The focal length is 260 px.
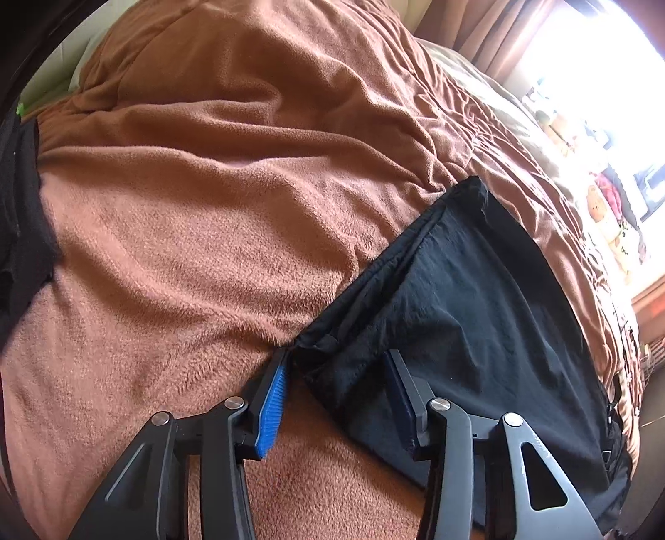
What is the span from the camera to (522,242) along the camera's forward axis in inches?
7.39

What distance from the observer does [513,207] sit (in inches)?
9.48

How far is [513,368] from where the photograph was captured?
14.0 centimetres

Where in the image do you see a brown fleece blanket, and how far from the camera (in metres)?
[208, 208], 0.126 metres

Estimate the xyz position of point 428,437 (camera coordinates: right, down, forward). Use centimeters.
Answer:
(2.9, 4.6, 6.5)

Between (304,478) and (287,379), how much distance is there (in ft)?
0.147

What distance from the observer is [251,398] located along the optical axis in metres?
0.078

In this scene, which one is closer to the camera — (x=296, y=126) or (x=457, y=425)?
(x=457, y=425)

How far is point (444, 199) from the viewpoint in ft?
0.664

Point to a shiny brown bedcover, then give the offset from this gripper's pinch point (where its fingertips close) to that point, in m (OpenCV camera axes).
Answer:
[520,158], offset (0.422, -0.327, 0.279)

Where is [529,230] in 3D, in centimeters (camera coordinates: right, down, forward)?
(24.0, -7.0, 24.1)

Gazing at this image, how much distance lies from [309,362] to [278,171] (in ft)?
0.356

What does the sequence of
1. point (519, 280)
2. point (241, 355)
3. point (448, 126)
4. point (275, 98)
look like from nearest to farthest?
point (241, 355) < point (275, 98) < point (519, 280) < point (448, 126)

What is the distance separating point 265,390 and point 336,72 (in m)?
0.221

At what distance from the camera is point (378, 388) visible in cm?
11.0

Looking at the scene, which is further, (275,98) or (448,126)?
(448,126)

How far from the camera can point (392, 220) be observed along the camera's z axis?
0.589ft

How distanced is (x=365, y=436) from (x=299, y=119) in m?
0.211

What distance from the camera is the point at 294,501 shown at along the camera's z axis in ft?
0.252
